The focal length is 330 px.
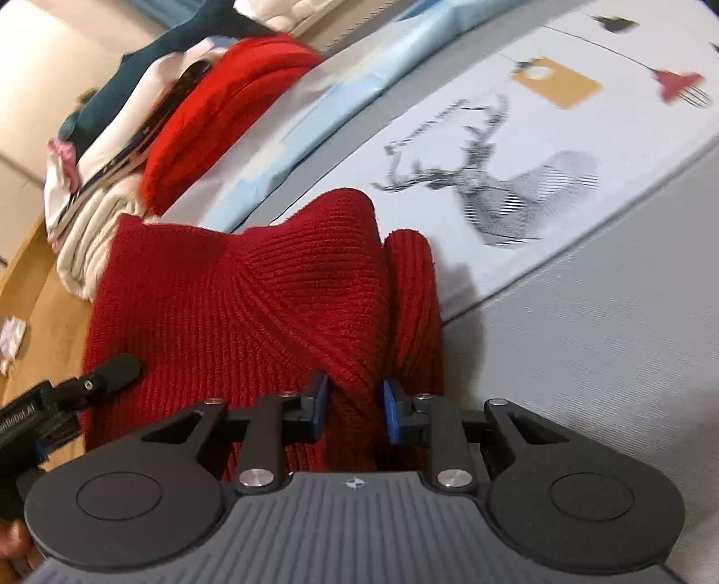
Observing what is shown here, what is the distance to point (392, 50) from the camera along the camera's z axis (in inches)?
19.99

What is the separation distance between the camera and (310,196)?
0.491 m

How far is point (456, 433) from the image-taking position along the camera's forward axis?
75mm

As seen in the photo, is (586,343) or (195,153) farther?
(195,153)

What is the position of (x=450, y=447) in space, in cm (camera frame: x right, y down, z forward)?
(2.1, 3.2, 6.8)

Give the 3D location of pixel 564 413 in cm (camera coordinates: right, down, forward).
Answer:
(12.2, 6.5, 16.4)

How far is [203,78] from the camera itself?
64.8cm

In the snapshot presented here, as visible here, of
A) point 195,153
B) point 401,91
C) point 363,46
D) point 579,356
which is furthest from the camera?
point 195,153

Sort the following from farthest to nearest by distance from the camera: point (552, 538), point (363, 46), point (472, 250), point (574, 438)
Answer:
point (363, 46)
point (472, 250)
point (574, 438)
point (552, 538)

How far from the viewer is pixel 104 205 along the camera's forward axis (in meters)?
0.780

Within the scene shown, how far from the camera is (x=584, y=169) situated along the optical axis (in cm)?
21.1

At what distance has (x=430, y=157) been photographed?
344 mm

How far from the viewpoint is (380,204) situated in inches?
14.43

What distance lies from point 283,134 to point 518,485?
2.512ft

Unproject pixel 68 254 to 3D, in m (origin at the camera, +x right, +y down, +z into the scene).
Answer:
(-1.024, -0.169, 0.868)

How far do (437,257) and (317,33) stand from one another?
1.099m

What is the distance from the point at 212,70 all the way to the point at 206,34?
0.148 meters

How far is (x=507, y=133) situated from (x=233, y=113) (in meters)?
0.600

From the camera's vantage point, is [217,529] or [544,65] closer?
[217,529]

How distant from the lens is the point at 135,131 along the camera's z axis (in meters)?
0.691

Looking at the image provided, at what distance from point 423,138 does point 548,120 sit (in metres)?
0.158

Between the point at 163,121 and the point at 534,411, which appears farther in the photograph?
the point at 163,121

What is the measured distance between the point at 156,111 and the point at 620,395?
3.320 ft
